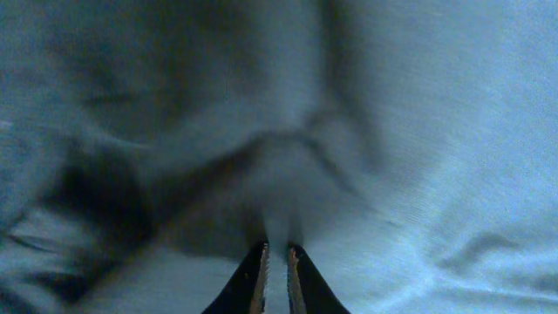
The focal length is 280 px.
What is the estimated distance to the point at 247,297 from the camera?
60mm

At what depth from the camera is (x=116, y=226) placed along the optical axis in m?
0.112

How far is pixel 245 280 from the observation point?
2.66 inches

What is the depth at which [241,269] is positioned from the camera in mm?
73
